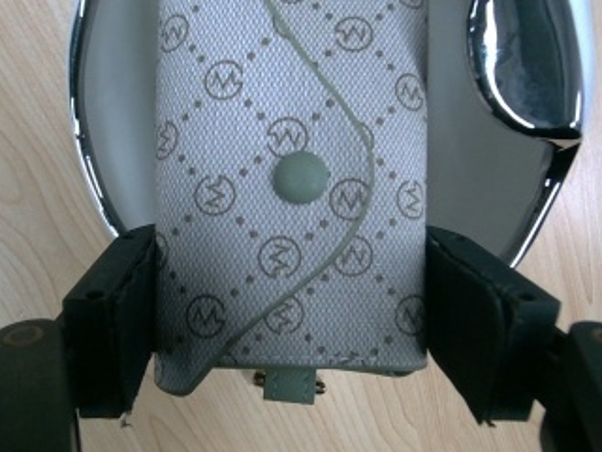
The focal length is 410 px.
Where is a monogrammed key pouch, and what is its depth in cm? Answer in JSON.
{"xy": [290, 189], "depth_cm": 7.9}
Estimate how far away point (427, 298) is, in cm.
8.5
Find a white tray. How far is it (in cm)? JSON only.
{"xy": [121, 121], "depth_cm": 11.3}
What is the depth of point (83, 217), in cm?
17.5
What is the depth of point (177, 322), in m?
0.081
